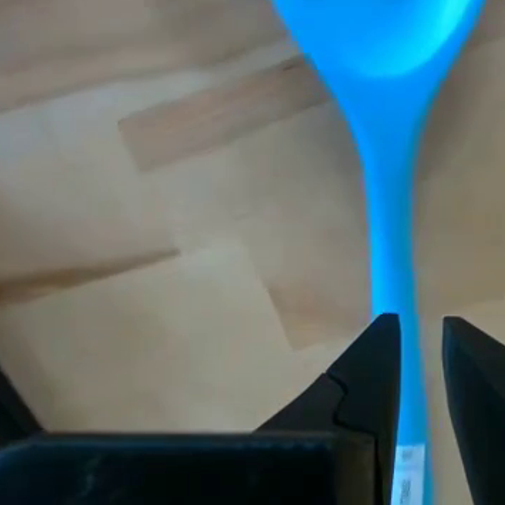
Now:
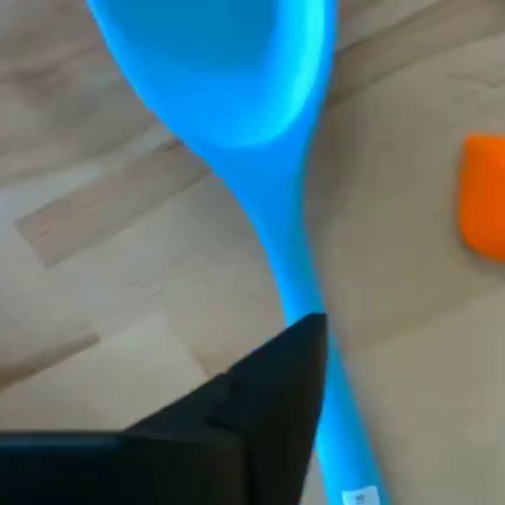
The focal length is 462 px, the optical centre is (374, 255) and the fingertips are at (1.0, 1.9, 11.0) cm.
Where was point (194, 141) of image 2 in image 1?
[322, 64]
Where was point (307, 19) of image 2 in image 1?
out of view
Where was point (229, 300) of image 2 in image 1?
[314, 237]
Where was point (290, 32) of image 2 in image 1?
out of view
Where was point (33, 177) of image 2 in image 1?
[143, 77]
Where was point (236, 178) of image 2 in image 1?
[356, 107]
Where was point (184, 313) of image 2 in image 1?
[266, 242]
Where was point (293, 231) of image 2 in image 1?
[399, 174]
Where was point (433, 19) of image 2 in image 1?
out of view
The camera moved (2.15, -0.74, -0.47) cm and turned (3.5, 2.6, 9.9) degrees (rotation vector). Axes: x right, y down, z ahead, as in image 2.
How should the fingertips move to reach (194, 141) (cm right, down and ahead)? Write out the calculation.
Match in image 1: (322, 64)
Lens distortion: small
Corrected for the turn = (322, 64) rotated by (-3.5, -2.6, -9.9) degrees = (273, 108)
Parallax in x = 273 − 194 = 79 px
Pixels from centre = 273 − 374 = -101 px
Depth = (focal length × move right − pixels from centre × move ahead) ÷ parallax = (462 × 2.15 − (-101) × (-0.47)) ÷ 79 = (993.3 − 47.47) ÷ 79 = 945.83 ÷ 79 = 12.0 cm
Right of the camera = (x − centre x) × depth ÷ focal length = (194 − 374) × 12.0 ÷ 462 = -4.7 cm
Down from the camera = (y − centre y) × depth ÷ focal length = (141 − 255) × 12.0 ÷ 462 = -3.0 cm
From the fingertips = (right, down, depth) − fingertips = (-4.7, -3.0, 12.0) − (1.0, 1.9, 11.0) = (-5.7, -4.9, 1.0) cm
Between the fingers? no
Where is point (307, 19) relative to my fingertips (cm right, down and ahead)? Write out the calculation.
Match in image 1: out of view, so can't triangulate
Depth by eye ≈ 11.4 cm
Right of the camera = (x − centre x) × depth ÷ focal length = (307 − 374) × 11.4 ÷ 462 = -1.7 cm
Down from the camera = (y − centre y) × depth ÷ focal length = (19 − 255) × 11.4 ÷ 462 = -5.8 cm
From the fingertips = (right, down, depth) − fingertips = (-1.7, -5.8, 11.4) − (1.0, 1.9, 11.0) = (-2.7, -7.7, 0.4) cm
Between the fingers? no
